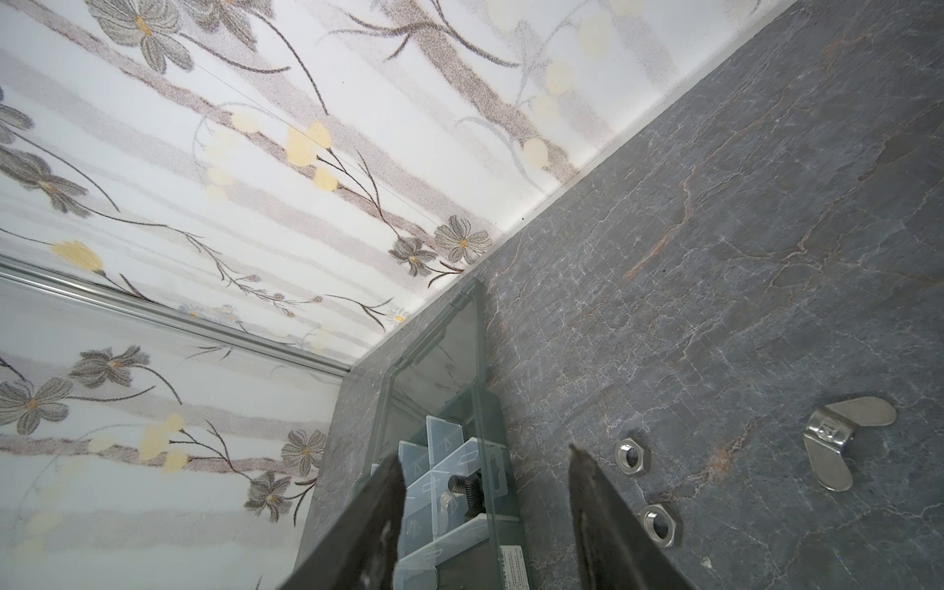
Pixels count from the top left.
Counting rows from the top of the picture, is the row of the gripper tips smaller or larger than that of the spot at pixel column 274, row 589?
Smaller
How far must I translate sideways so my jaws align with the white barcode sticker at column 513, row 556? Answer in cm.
Right by 2.6 cm
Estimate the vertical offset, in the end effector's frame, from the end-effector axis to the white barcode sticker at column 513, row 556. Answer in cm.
Down by 23.7 cm
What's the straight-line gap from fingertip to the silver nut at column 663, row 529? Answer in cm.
22.0 cm
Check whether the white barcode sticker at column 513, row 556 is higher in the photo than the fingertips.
No
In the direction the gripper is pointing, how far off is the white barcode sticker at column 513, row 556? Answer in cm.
9.5 cm
